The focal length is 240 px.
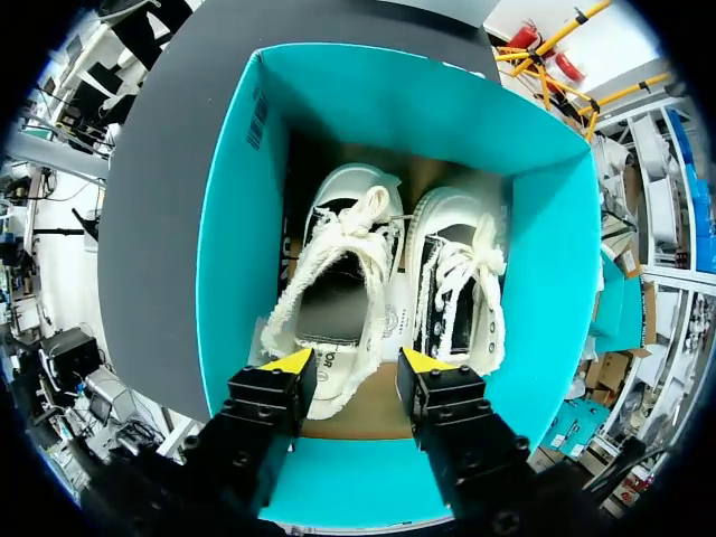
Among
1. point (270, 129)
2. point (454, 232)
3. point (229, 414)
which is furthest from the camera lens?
point (454, 232)

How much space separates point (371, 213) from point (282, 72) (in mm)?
129

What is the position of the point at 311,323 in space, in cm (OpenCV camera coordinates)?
(-3.9, 4.6, 18.3)

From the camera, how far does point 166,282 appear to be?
9.43 inches

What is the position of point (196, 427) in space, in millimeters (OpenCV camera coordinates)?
(-280, 277, 257)

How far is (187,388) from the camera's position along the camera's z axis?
252 millimetres

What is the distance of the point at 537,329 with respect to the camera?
0.595 feet

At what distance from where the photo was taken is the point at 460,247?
19.3 cm

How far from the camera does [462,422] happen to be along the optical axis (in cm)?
6.2

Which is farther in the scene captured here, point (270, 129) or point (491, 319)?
point (491, 319)

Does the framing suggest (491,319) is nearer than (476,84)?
No

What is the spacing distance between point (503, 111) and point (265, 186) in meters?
0.200

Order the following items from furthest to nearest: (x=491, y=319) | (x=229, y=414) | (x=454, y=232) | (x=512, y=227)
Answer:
(x=512, y=227) > (x=454, y=232) > (x=491, y=319) > (x=229, y=414)

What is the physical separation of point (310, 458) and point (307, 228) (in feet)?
0.932

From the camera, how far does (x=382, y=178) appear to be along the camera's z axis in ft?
0.650

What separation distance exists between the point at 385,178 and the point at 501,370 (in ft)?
0.804

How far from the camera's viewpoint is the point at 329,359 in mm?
235

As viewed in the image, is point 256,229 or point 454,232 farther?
point 454,232

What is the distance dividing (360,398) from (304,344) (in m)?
0.148

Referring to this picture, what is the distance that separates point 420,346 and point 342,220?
13.1 cm

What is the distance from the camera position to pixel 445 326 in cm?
16.6

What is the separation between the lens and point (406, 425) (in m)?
0.273

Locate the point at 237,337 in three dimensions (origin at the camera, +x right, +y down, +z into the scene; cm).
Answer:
(-8.7, 5.1, 14.7)
